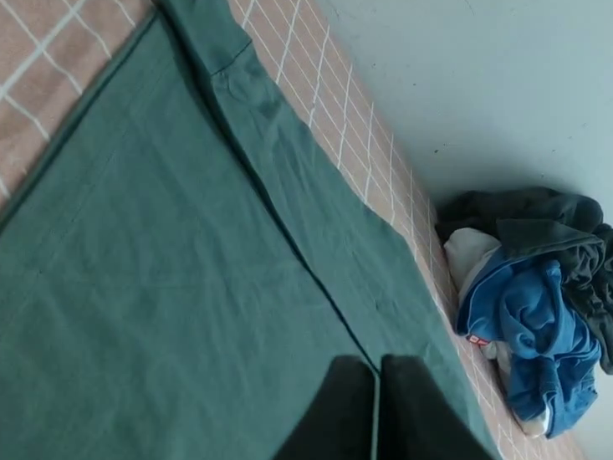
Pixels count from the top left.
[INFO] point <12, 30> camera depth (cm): 33
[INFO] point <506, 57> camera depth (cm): 78
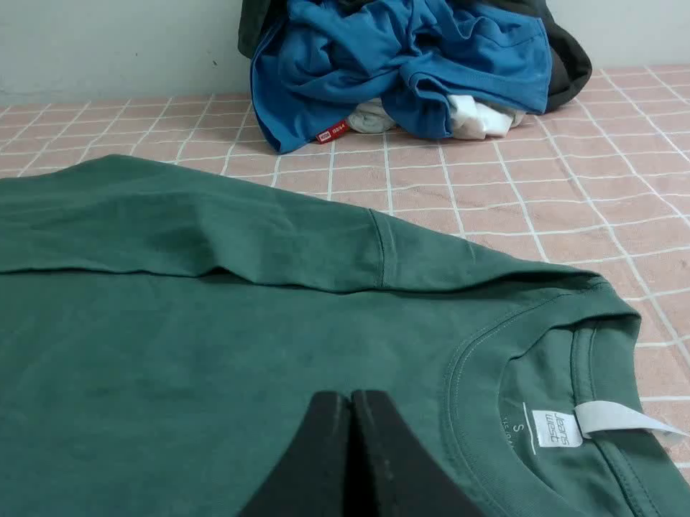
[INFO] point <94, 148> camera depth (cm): 63
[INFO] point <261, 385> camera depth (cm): 34
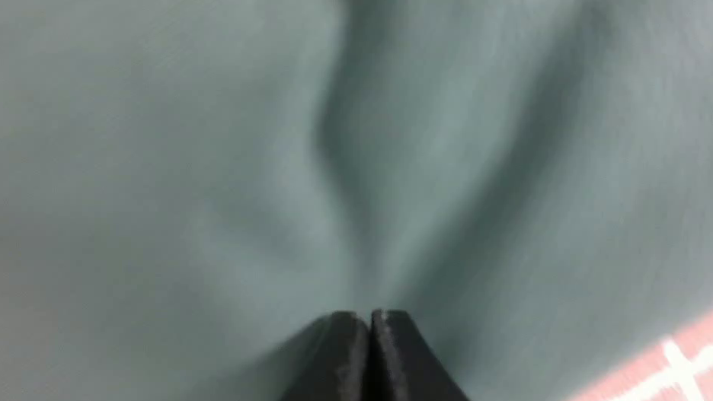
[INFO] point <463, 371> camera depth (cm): 13
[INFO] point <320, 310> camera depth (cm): 12
